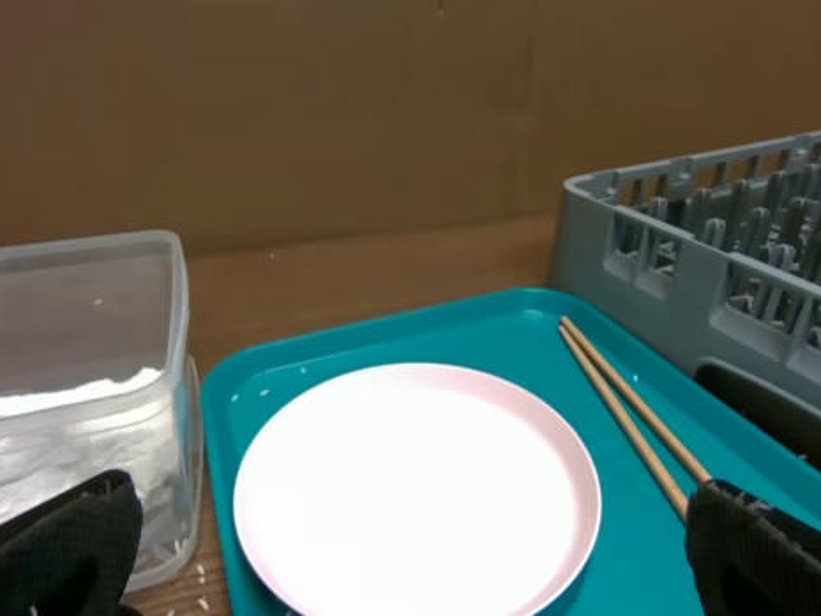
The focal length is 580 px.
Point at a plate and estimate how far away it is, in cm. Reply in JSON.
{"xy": [421, 502], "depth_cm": 30.3}
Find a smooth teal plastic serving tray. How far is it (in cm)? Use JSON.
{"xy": [491, 334], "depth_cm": 45.1}
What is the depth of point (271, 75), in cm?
52.6
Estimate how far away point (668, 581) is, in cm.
26.6
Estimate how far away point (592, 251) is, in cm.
45.4
